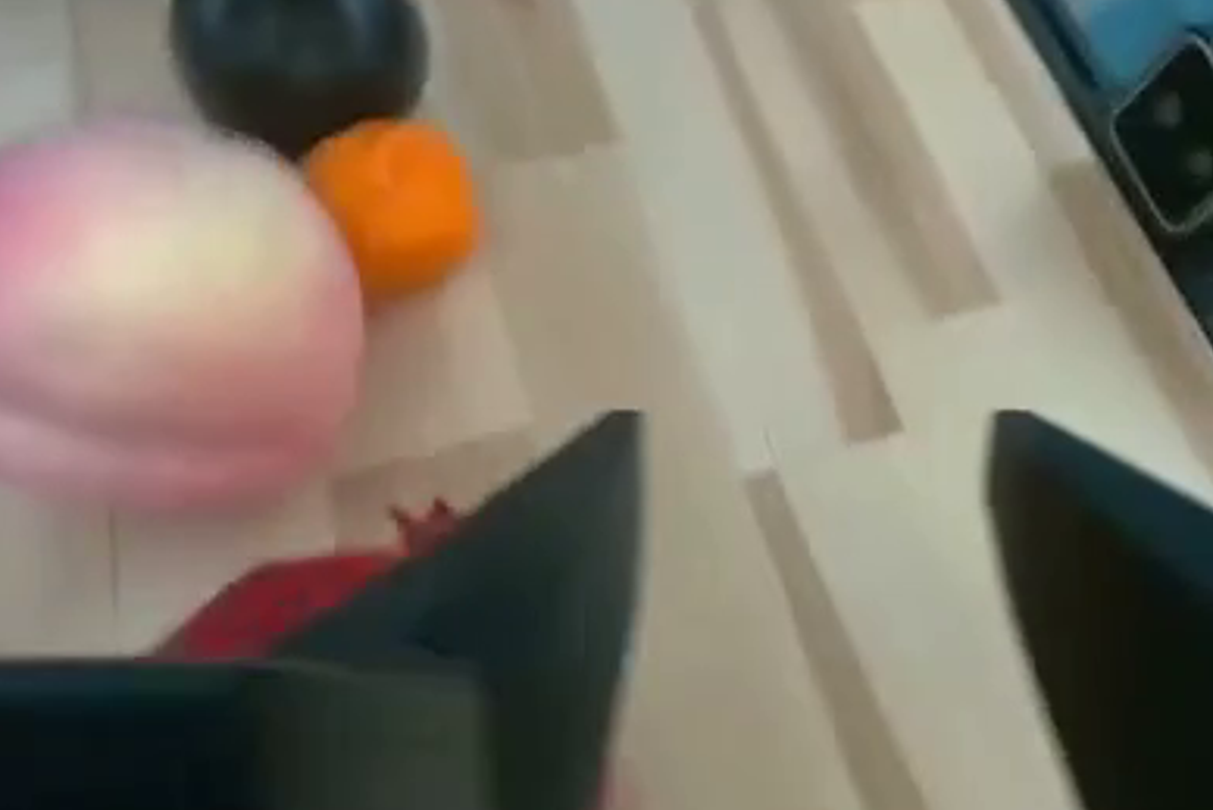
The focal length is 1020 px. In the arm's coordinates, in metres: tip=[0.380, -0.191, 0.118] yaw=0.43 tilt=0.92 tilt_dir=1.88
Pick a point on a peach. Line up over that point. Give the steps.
Peach: pixel (142, 326)
Going straight down, the gripper lands at: (700, 686)
Gap right in the image ≈ -0.104 m
Gap up in the image ≈ 0.042 m
Image right, in the arm's axes = (cos(yaw), sin(yaw)) = (cos(0.43), sin(0.43)) = (0.909, 0.417)
Image up, in the arm's axes = (-sin(yaw), cos(yaw)) = (-0.417, 0.909)
Move = gap right * image right + gap up * image up = -0.104 * (0.909, 0.417) + 0.042 * (-0.417, 0.909) = (-0.112, -0.005) m
Target = tip + move = (0.380, -0.191) + (-0.112, -0.005) = (0.268, -0.196) m
Length of the move = sqrt((-0.112)^2 + (-0.005)^2) = 0.112 m
Lined up to begin with (within 0.02 m)? 0.112 >= 0.02, so no
